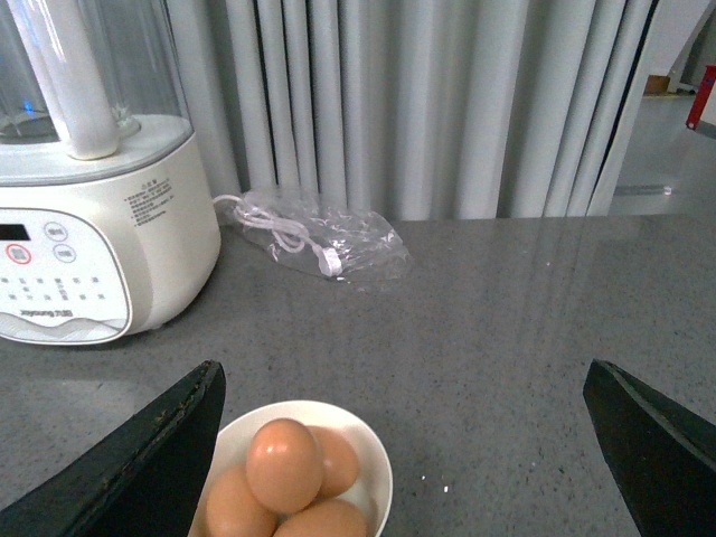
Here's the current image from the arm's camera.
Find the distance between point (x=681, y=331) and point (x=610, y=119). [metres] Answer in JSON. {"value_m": 0.292}
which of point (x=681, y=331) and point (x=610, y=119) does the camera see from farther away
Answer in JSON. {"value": "point (x=610, y=119)"}
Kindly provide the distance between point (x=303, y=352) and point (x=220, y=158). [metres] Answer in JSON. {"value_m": 0.310}
